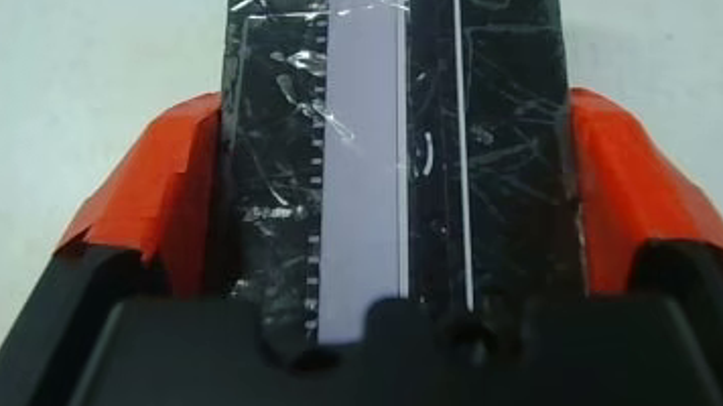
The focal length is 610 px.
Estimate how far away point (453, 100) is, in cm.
10.5
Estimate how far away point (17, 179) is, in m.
0.13
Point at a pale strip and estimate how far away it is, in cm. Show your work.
Position in the image: (362, 118)
Edges: (325, 124), (407, 124)
Apparent size = 407 - 325 = 82 px
Real size: about 1.4 cm
Distance from the camera = focal length * real size / apparent size = 610 * 1.4 / 82 = 10.4 cm
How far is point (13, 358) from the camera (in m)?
0.07
